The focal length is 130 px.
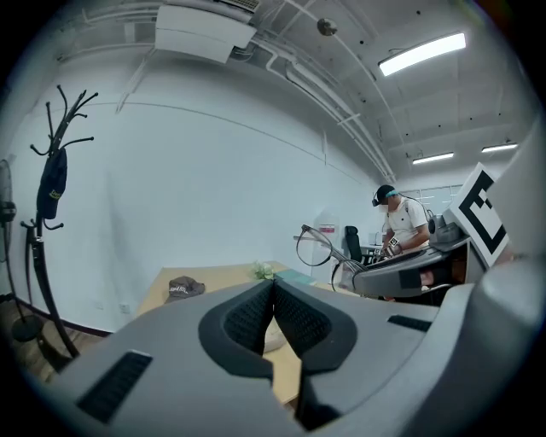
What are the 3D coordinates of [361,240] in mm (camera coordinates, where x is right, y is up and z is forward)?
(2218, -602, 2888)

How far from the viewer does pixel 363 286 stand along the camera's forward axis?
11.8cm

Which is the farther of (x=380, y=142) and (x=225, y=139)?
(x=380, y=142)

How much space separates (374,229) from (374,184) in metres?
1.638

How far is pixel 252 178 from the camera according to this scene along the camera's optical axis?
1.378 meters

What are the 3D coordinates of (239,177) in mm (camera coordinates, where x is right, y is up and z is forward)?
(-362, 406, 1298)

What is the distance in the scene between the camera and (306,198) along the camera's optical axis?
71.84 inches

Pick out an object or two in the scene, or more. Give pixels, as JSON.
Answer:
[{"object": "glasses", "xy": [317, 248]}, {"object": "case", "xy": [273, 341]}]

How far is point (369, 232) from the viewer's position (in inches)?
129.17

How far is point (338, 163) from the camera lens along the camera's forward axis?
7.990 ft

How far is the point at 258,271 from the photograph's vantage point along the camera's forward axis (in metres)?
0.906

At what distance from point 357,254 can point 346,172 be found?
1.797 m

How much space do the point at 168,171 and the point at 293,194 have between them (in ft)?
4.642

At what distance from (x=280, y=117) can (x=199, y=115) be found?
115.1 centimetres

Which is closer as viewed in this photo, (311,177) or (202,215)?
(202,215)

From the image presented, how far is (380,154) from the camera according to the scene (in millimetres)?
2567

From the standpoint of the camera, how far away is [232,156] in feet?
4.152

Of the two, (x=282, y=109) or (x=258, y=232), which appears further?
(x=282, y=109)
